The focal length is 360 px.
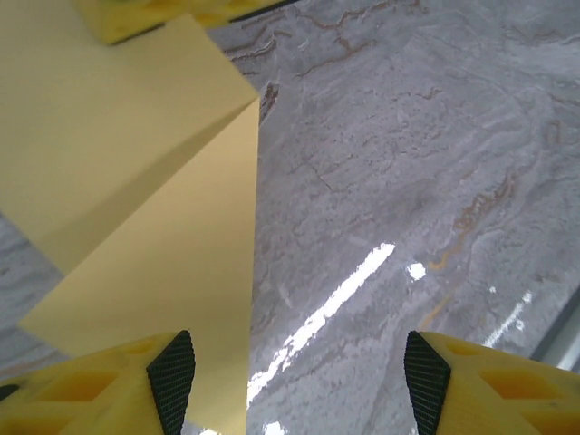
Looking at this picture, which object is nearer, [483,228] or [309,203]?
[309,203]

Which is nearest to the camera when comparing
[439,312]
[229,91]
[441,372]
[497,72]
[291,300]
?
[441,372]

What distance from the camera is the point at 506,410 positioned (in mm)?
55

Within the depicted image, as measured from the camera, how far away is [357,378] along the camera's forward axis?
0.540 ft

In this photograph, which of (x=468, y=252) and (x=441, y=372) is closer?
(x=441, y=372)

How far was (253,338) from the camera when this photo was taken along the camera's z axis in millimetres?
151

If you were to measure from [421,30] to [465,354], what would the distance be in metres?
0.173

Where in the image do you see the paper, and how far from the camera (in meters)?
(136, 181), 0.101 meters

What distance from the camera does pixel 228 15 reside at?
98 millimetres

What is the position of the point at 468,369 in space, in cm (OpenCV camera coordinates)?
(3.3, 2.9, 6.8)

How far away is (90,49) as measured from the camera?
3.86 inches

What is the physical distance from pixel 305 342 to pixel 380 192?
0.078 metres

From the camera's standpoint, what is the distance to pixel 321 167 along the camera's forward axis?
16.5 cm

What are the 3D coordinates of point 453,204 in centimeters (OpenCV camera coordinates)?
(8.4, -0.7, 18.7)

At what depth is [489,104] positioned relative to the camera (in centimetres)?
19.8

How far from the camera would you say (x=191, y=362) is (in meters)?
0.092

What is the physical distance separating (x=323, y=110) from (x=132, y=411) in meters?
0.141

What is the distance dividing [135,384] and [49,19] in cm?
10.0
